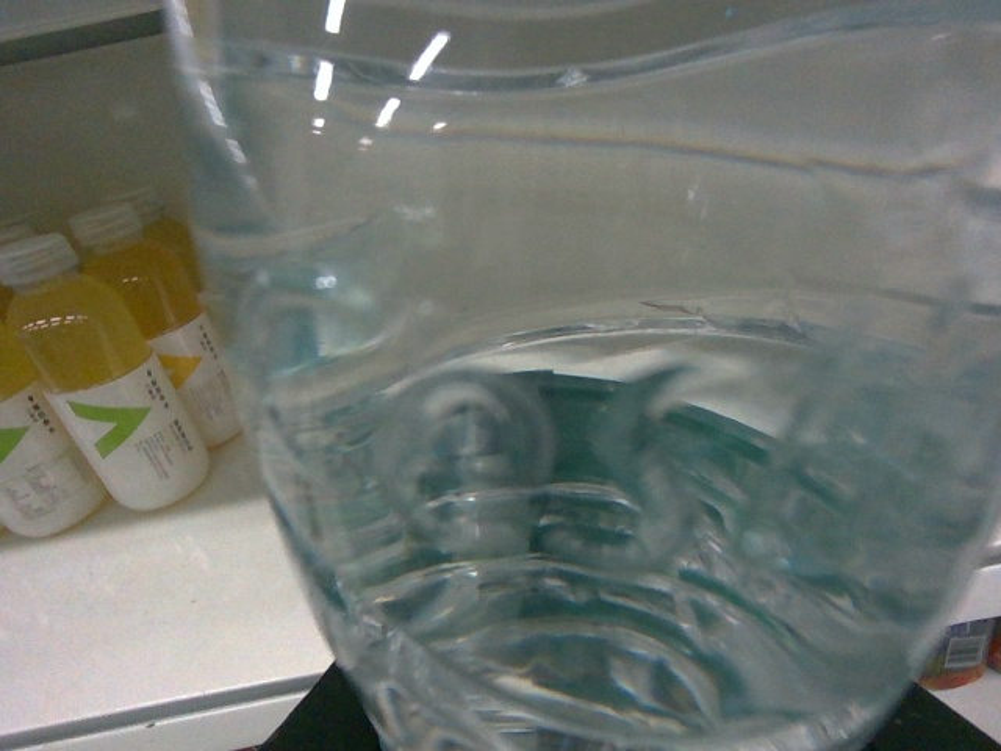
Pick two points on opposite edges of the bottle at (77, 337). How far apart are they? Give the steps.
Real size ≈ 17.9 cm
Opposite edges: (19, 241), (176, 499)
Size in pixels = √((176 − 19)² + (499 − 241)²) = 302 px
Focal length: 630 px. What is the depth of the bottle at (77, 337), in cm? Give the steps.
Depth = focal length × real size / size in pixels = 630 × 17.9 / 302 = 37.3 cm
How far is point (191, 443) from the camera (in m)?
0.429
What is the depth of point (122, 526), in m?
0.418
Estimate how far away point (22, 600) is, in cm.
37.8
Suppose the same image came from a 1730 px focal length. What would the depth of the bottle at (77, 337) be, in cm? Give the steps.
Depth = focal length × real size / size in pixels = 1730 × 17.9 / 302 = 102.5 cm
